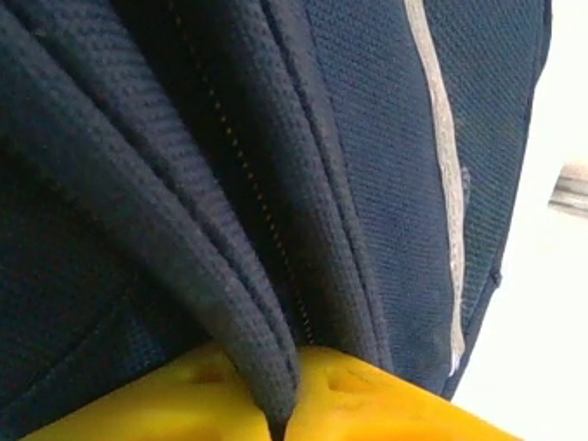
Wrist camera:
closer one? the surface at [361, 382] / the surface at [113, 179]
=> The surface at [113, 179] is closer to the camera.
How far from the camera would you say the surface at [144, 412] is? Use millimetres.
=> Its depth is about 73 millimeters.
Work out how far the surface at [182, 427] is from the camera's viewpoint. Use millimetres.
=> I'd say 72 millimeters.
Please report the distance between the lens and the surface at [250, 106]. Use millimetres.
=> Around 69 millimeters.
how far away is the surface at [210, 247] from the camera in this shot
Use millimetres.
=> Estimated at 65 millimeters.
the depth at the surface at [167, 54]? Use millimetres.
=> Estimated at 65 millimeters.
